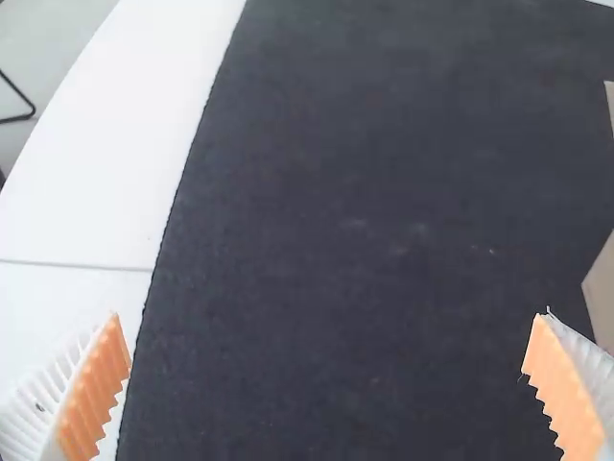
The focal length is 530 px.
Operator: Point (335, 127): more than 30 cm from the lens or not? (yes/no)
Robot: Yes.
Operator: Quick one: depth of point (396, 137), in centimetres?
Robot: 55.7 cm.
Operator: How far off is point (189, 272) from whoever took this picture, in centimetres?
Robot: 45.7 cm.
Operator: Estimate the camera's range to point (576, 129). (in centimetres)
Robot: 57.6 cm.
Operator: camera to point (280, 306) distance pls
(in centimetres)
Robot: 43.6 cm.
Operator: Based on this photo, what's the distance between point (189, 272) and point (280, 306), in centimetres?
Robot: 9.0 cm.
